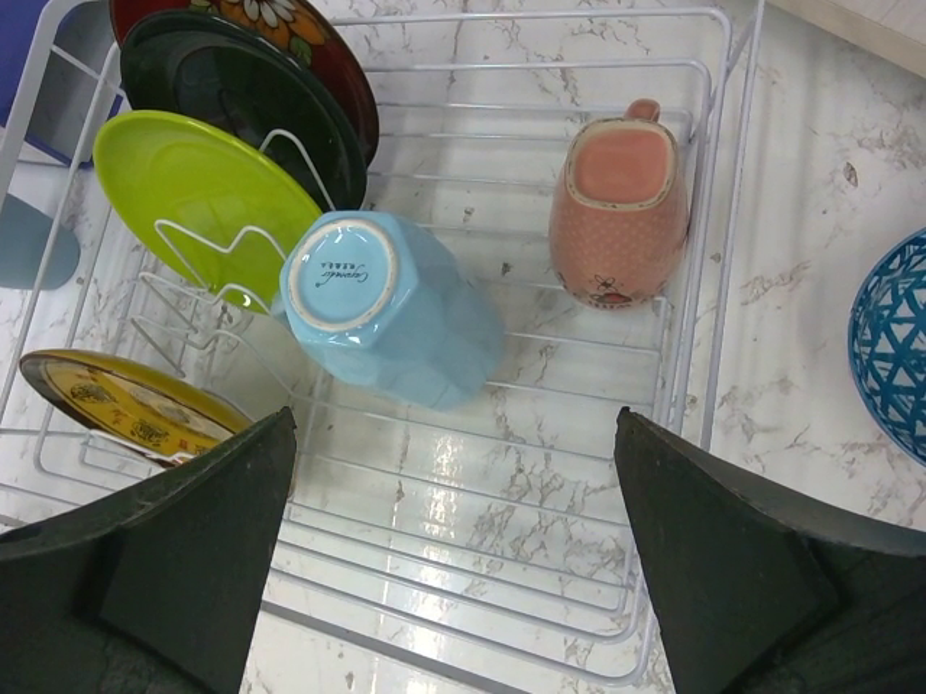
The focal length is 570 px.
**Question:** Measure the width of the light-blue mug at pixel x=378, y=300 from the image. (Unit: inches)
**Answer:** 2.7 inches

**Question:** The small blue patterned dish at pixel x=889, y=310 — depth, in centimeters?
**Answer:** 26.5 centimeters

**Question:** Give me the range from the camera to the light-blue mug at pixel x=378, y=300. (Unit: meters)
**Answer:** 0.214 meters

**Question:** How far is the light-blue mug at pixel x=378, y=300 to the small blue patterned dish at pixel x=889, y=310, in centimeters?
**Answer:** 23.9 centimeters

